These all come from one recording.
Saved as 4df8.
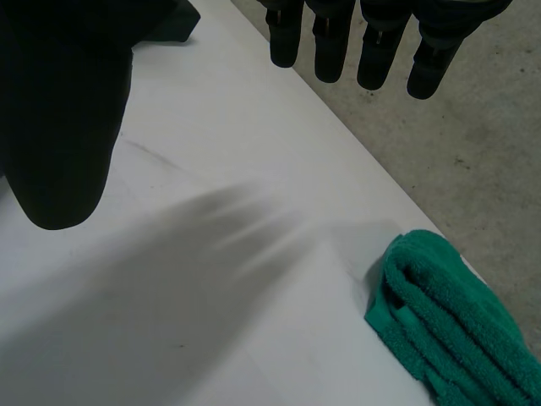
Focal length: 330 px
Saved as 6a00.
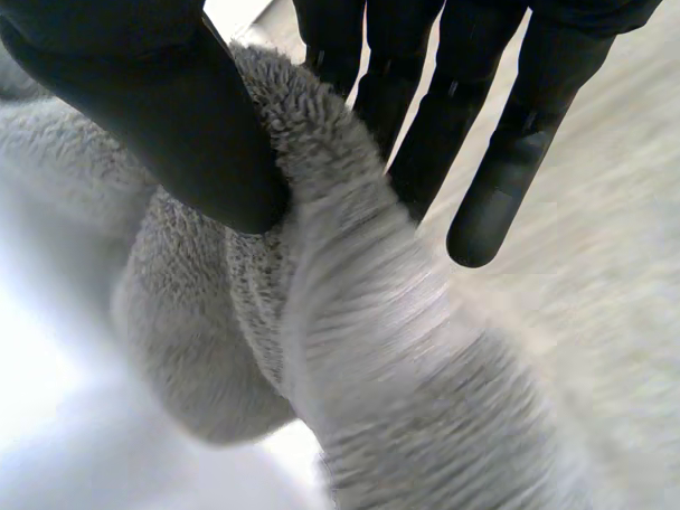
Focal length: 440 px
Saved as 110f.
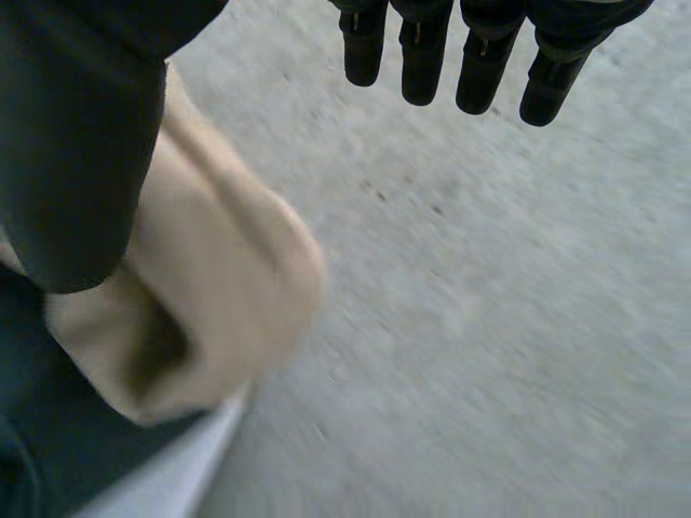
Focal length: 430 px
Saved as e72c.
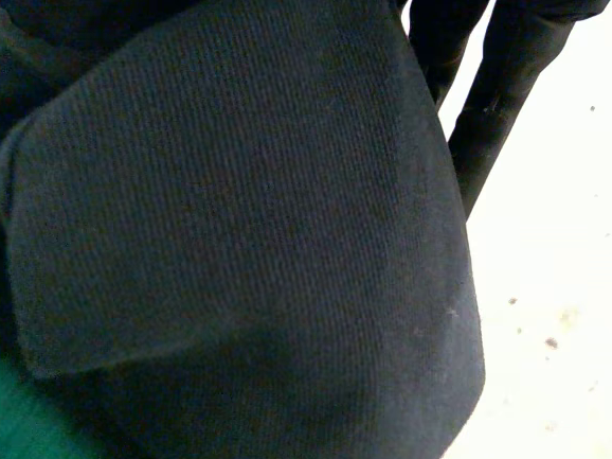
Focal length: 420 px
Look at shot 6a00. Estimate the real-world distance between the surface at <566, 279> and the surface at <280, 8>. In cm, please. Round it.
The 3D distance between the surface at <566, 279> and the surface at <280, 8> comes to 75 centimeters.
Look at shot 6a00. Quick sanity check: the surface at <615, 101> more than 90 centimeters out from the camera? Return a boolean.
False
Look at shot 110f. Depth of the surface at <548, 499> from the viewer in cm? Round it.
The image puts the surface at <548, 499> at a depth of 59 centimeters.
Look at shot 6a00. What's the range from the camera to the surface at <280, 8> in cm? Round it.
Along the camera's viewing axis, the surface at <280, 8> is 90 centimeters out.
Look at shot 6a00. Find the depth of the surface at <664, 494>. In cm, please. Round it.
The distance between the camera and the surface at <664, 494> comes out to 52 centimeters.
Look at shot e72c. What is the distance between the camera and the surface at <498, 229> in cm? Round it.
The camera is separated from the surface at <498, 229> by 43 centimeters.
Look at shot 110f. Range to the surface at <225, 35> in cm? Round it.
Relative to the camera, the surface at <225, 35> sits at a depth of 52 centimeters.
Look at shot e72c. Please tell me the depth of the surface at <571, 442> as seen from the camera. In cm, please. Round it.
The distance between the lens and the surface at <571, 442> is 38 centimeters.
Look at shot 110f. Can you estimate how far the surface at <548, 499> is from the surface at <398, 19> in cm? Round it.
The distance from the surface at <398, 19> to the surface at <548, 499> is 67 centimeters.
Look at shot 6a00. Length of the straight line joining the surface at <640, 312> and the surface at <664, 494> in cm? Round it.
The surface at <640, 312> and the surface at <664, 494> sit about 21 centimeters from each other.
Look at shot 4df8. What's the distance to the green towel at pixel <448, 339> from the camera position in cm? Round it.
The estimated depth of the green towel at pixel <448, 339> from the camera is 26 centimeters.
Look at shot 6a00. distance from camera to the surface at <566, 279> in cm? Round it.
Relative to the camera, the surface at <566, 279> sits at a depth of 59 centimeters.
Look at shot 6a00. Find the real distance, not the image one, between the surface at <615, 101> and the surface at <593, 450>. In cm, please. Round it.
From the surface at <615, 101> to the surface at <593, 450> it is 45 centimeters.
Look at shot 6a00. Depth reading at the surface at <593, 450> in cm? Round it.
Seen from the camera, the surface at <593, 450> lies at a depth of 56 centimeters.
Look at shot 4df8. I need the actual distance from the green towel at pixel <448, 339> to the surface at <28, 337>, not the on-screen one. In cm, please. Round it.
The direct distance between the green towel at pixel <448, 339> and the surface at <28, 337> works out to 27 centimeters.
